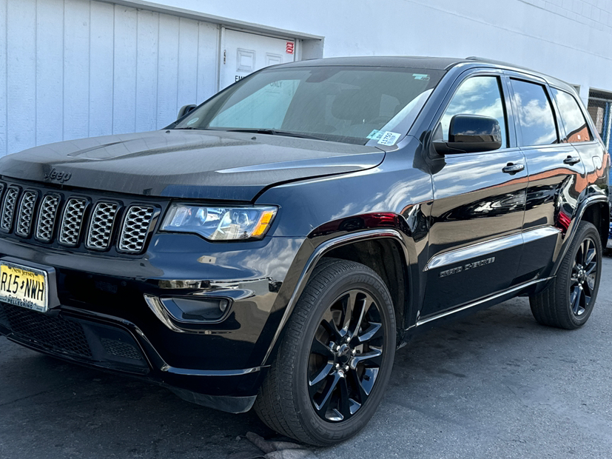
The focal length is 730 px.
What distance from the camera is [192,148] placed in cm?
324

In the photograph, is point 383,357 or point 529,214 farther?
point 529,214

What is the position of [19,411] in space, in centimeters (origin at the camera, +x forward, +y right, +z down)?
(338, -134, 85)

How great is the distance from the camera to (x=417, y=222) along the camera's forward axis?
3.39 metres

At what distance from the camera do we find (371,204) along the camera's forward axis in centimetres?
311

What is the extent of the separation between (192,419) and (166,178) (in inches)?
49.2

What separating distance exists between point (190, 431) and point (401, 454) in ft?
3.08

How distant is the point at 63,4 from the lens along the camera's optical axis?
217 inches

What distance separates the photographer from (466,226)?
12.4ft

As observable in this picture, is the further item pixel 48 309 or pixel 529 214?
pixel 529 214

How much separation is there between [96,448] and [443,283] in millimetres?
1824

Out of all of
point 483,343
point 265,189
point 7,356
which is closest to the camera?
point 265,189

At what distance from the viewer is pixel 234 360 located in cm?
268

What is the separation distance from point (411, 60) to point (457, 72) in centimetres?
31

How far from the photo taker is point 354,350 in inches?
126

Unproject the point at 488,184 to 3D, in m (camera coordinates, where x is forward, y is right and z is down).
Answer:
(3.94, 0.98, -0.24)

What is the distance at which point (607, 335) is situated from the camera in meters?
5.40

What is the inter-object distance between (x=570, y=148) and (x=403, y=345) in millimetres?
2274

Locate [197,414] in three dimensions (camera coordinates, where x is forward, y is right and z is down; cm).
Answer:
(343, -51, 88)

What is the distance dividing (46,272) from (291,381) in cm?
103

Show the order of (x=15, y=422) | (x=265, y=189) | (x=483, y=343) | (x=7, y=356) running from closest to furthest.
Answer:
(x=265, y=189)
(x=15, y=422)
(x=7, y=356)
(x=483, y=343)

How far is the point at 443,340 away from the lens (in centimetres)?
494
